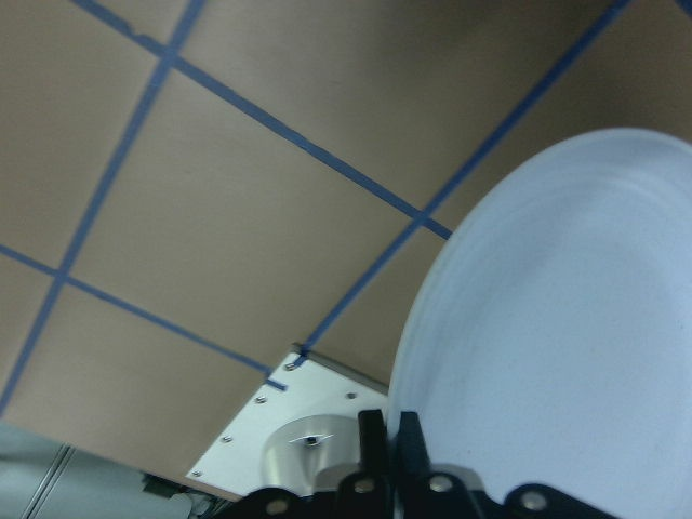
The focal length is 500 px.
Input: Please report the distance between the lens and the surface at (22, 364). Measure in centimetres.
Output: 54
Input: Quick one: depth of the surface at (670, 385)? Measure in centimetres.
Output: 24
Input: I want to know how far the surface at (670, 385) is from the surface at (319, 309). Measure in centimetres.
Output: 32
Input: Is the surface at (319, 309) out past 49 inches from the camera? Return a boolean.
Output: false
